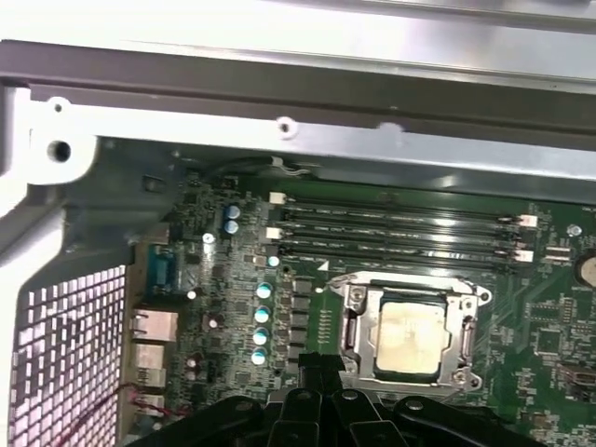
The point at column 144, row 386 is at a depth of 222 mm.
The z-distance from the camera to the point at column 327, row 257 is 235 mm.
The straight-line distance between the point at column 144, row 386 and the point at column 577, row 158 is 238 mm.
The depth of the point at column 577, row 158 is 83 mm.
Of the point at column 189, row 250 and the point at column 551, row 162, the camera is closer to the point at column 551, row 162.
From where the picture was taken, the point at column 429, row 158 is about 83 mm away.
